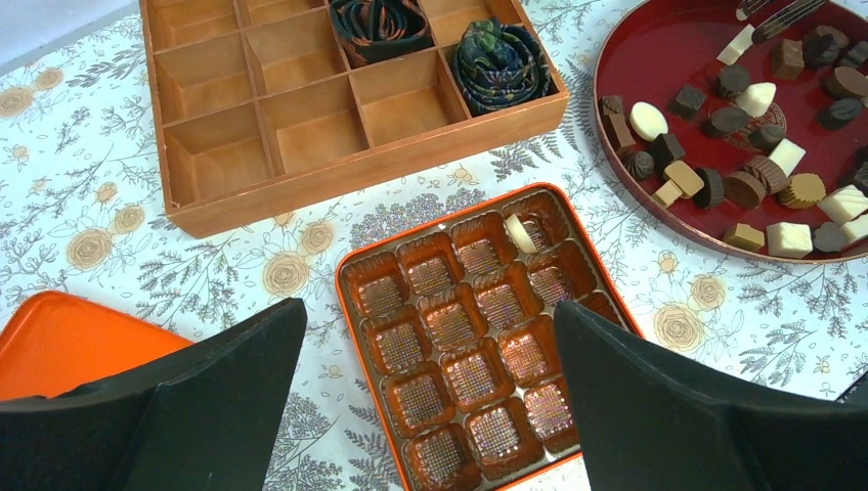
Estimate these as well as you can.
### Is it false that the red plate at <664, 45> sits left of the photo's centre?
yes

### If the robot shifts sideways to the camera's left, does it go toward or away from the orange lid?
toward

